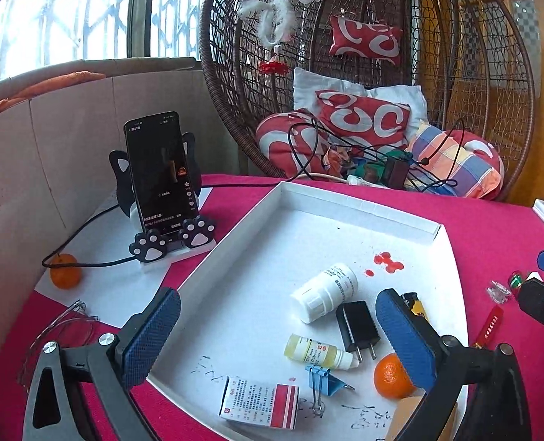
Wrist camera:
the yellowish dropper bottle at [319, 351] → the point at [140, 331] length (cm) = 14
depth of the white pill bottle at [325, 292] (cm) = 19
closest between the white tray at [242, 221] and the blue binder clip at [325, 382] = blue binder clip
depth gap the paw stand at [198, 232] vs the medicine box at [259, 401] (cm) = 14
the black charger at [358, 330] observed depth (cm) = 17
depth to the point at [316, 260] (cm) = 27
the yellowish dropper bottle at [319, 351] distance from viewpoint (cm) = 16
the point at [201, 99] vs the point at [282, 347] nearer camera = point at [282, 347]
